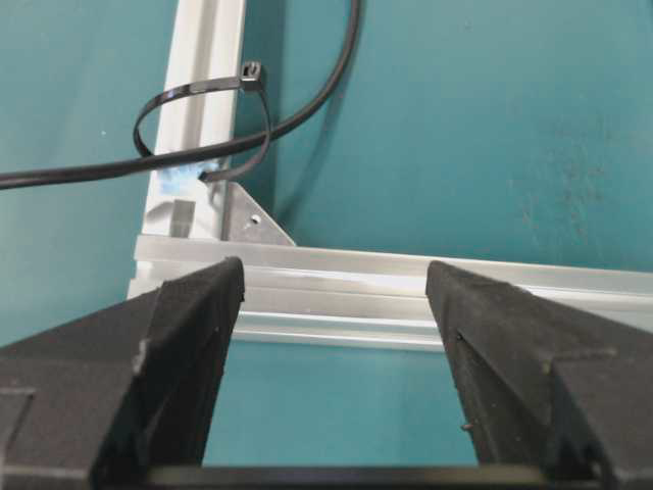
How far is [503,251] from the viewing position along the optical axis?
302 millimetres

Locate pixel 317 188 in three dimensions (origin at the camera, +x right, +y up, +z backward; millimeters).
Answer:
(-2, 30, -303)

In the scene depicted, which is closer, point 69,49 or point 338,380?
point 338,380

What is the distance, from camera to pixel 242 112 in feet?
1.029

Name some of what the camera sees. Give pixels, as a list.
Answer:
- wire [154, 157]

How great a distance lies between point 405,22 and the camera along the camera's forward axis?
0.362 m

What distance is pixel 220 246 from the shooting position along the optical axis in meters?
0.250

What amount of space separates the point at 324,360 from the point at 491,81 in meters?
0.181

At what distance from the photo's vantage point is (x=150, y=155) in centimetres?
25.1

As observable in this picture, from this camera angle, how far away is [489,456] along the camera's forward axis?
4.81 inches

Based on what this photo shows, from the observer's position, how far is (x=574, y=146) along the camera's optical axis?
0.336 m

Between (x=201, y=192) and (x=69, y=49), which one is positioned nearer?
(x=201, y=192)

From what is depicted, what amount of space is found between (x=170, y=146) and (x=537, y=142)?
0.183 meters

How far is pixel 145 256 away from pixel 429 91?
0.175 meters

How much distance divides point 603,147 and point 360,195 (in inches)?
5.25

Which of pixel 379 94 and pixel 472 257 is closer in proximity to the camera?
pixel 472 257

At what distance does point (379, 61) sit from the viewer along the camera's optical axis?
1.132 ft

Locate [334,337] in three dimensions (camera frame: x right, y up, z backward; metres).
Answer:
(0.004, -0.032, -0.256)
